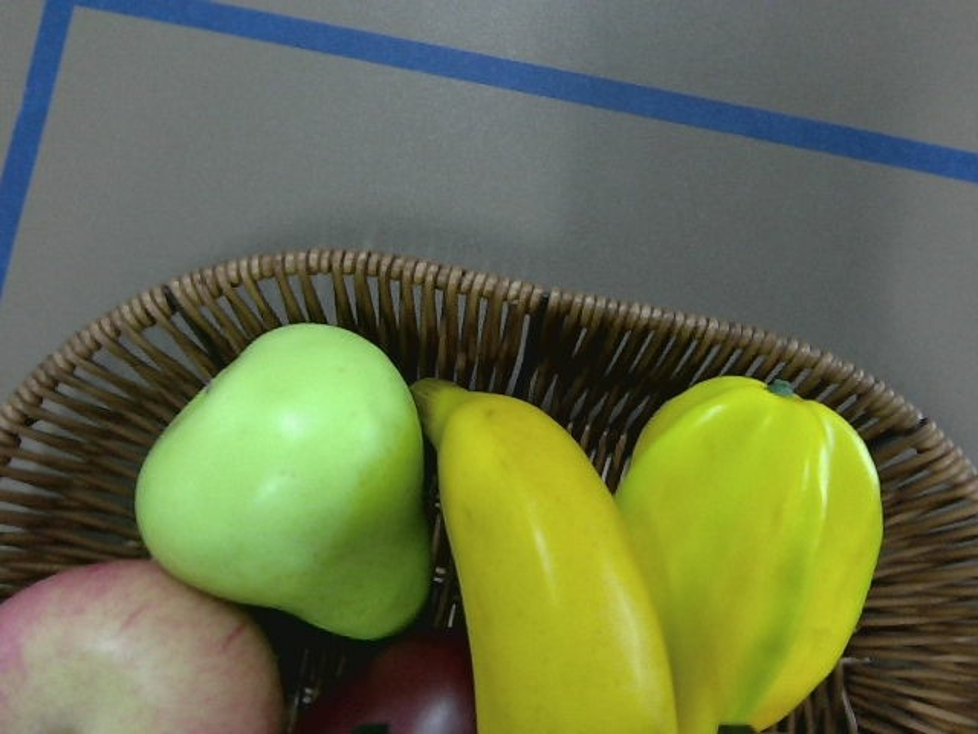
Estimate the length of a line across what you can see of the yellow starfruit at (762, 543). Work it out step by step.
Actual span ≈ 7.6 cm
Opposite edges: (715, 378), (807, 697)
Apparent span = √((807 − 715)² + (697 − 378)²) = 332 px
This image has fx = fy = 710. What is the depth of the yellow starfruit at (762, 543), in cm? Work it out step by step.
Distance = focal length × actual span / apparent span = 710 × 7.6 / 332 = 16.3 cm
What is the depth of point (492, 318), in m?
0.196
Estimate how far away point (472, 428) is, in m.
0.159
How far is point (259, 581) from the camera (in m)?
0.166
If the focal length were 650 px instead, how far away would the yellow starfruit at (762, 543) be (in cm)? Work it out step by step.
Distance = focal length × actual span / apparent span = 650 × 7.6 / 332 = 14.9 cm
